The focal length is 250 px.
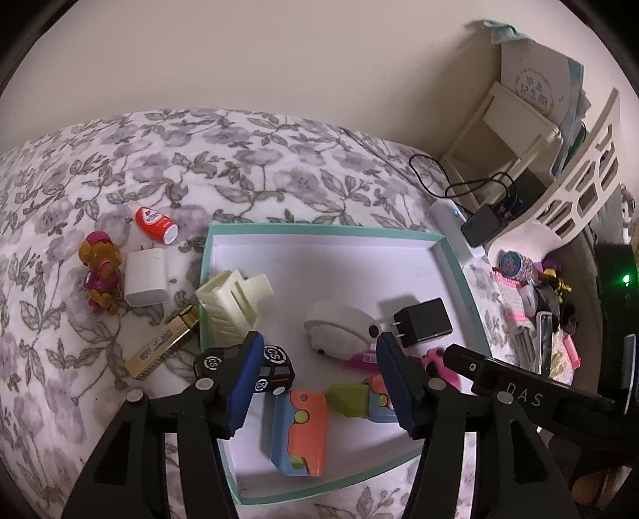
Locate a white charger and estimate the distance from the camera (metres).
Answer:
[146, 277], 0.168 metres

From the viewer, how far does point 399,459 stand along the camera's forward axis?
6.27 inches

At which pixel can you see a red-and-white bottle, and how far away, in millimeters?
[156, 225], 200 millimeters

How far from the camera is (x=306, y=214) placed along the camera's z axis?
0.286m

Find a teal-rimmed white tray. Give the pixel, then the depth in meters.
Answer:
(319, 230), 0.248 meters

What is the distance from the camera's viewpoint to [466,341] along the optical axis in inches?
10.38

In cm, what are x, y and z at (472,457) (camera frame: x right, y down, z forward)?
(18.3, 21.7, 18.7)

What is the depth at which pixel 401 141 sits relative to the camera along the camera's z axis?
51.7 cm

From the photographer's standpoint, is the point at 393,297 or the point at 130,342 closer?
the point at 130,342

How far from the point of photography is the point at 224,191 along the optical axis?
265 millimetres

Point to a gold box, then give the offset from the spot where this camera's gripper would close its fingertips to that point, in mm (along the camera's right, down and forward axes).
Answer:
(161,347), offset (-119, 21, 23)

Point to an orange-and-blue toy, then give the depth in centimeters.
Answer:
[300,427], 15.3 centimeters

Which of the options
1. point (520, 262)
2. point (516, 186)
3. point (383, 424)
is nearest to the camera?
point (383, 424)

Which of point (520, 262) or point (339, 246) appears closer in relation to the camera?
point (339, 246)

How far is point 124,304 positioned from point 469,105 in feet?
2.475

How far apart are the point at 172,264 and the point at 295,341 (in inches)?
5.41

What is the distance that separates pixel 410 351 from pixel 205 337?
0.195m

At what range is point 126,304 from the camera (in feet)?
0.569

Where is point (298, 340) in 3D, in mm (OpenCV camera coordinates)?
(-17, 57, 209)

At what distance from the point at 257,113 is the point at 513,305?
61.8 cm

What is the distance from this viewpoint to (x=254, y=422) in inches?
6.44

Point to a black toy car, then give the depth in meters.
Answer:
(276, 367), 0.156 meters

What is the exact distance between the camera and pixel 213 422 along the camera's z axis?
0.203ft
